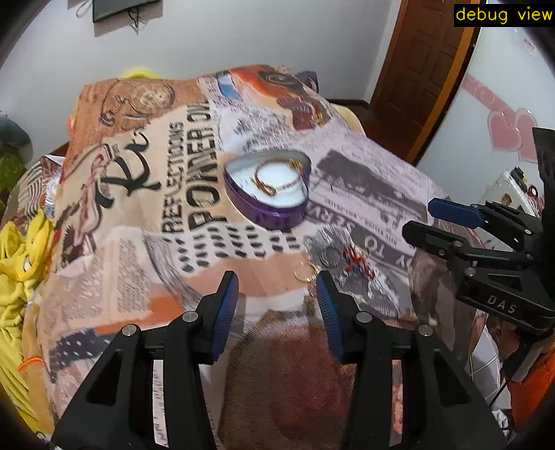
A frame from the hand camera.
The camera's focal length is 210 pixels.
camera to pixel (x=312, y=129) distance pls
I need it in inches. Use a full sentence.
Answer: The distance from the camera to pixel (x=312, y=129) is 14.6 inches.
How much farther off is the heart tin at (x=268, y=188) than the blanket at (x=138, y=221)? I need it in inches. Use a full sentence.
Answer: Relative to the blanket at (x=138, y=221), the heart tin at (x=268, y=188) is further back by 1.9 inches.
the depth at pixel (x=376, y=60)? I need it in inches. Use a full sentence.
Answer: The distance between the camera and pixel (x=376, y=60) comes out to 57.6 inches.
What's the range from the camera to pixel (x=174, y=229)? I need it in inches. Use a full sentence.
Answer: Seen from the camera, pixel (x=174, y=229) lies at a depth of 7.7 inches.
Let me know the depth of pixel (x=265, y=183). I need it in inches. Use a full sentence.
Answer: Pixel (x=265, y=183) is at a depth of 9.1 inches.
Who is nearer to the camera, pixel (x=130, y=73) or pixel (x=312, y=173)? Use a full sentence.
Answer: Comparing pixel (x=130, y=73) with pixel (x=312, y=173), the nearer to the camera is pixel (x=312, y=173).
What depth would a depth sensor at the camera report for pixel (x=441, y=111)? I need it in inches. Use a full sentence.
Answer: Along the camera's viewing axis, pixel (x=441, y=111) is 30.0 inches out.
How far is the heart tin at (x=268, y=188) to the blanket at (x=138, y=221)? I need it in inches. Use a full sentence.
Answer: Measured point to point, the heart tin at (x=268, y=188) and the blanket at (x=138, y=221) are 5.5 inches apart.
